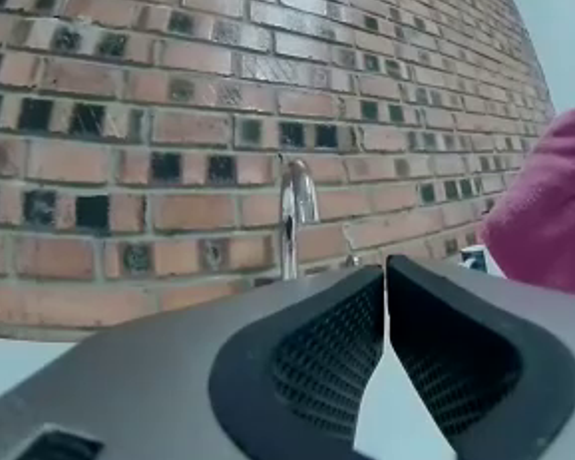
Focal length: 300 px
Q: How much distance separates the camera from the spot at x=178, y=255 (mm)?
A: Looks like 448 mm.
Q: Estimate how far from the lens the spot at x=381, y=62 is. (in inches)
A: 22.9 in from the camera.
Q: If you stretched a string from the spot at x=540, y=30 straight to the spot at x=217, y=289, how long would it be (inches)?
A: 67.3 in
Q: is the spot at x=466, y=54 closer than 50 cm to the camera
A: Nope.
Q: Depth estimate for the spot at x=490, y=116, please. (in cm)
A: 73.2 cm or so.
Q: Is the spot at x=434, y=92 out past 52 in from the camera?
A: Nope.
